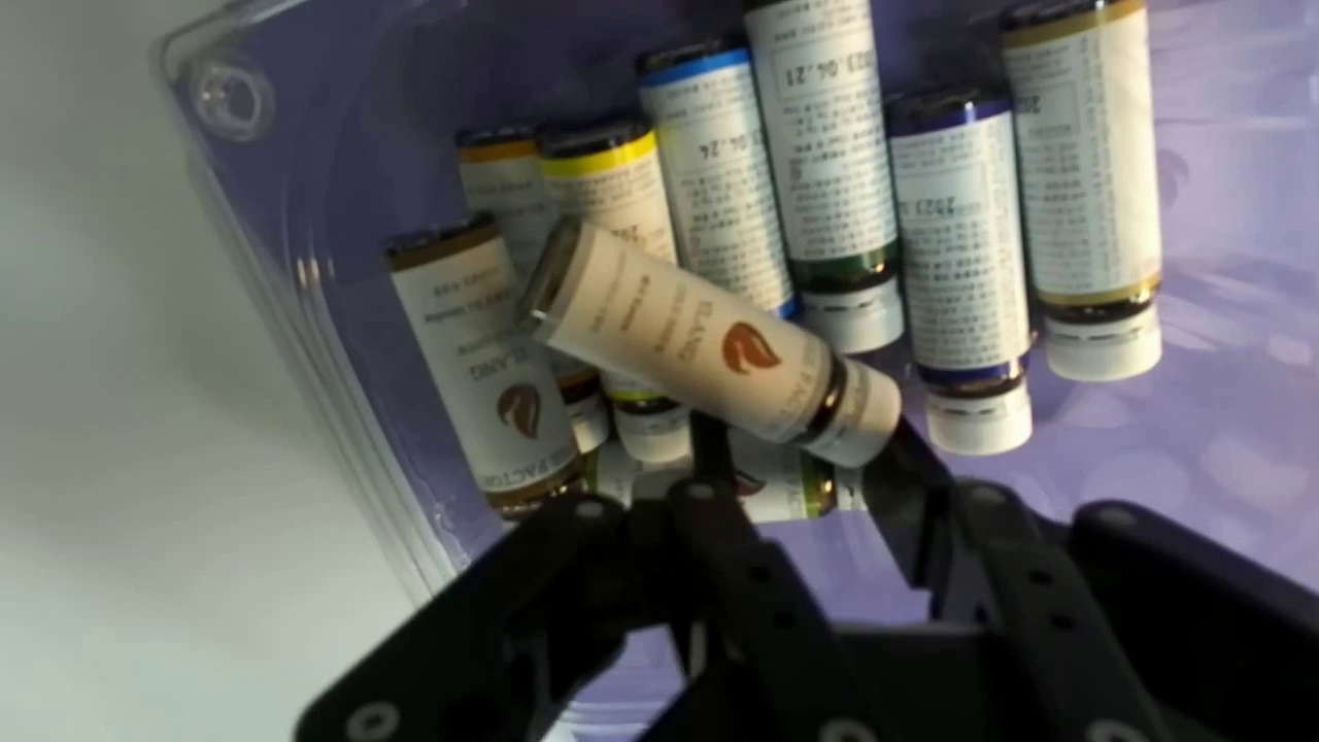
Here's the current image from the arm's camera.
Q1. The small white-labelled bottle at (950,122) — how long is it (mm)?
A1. It's about 78 mm long.

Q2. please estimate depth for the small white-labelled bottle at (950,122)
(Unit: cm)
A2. It's about 14.4 cm away.

